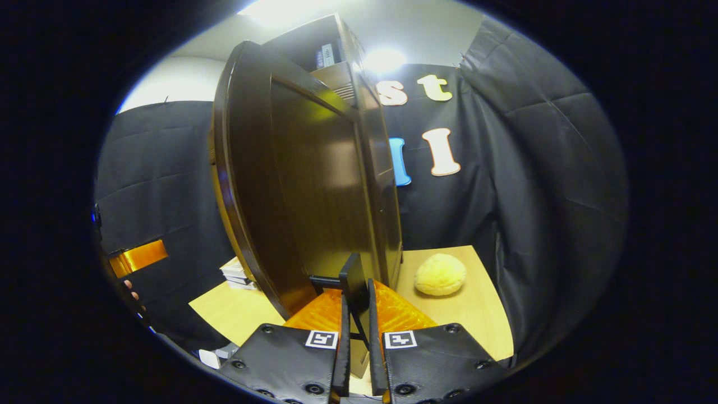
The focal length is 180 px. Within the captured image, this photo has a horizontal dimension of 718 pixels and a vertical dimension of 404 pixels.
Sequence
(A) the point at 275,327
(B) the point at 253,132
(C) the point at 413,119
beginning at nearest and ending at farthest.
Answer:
(A) the point at 275,327
(B) the point at 253,132
(C) the point at 413,119

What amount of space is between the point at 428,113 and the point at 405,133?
10.3 centimetres

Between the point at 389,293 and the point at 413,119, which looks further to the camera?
the point at 413,119

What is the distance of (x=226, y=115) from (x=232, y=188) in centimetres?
4.7

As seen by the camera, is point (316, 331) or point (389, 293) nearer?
point (316, 331)

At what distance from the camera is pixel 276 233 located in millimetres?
92

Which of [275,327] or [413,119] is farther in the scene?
[413,119]

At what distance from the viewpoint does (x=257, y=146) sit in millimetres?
80

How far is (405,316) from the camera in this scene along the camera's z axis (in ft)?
0.26

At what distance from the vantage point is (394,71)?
16.70 inches

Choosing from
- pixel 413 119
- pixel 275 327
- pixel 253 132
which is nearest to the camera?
pixel 275 327

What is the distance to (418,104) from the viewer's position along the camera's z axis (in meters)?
0.43

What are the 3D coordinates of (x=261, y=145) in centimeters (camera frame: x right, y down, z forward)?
(-5.4, -3.8, 8.3)

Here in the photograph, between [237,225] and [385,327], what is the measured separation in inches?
3.82

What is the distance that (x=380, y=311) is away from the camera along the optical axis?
0.09 m

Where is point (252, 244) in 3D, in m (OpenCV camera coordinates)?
(-0.057, 0.023, 0.081)

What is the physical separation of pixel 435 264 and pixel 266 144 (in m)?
0.26

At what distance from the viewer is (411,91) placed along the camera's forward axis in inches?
16.82

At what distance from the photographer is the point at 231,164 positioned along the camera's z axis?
0.07 meters

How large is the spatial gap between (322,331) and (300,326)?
16 millimetres

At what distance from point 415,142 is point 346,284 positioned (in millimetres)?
471

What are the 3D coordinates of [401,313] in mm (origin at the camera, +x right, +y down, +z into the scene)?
(23, 67, 81)

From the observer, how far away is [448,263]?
0.22 meters
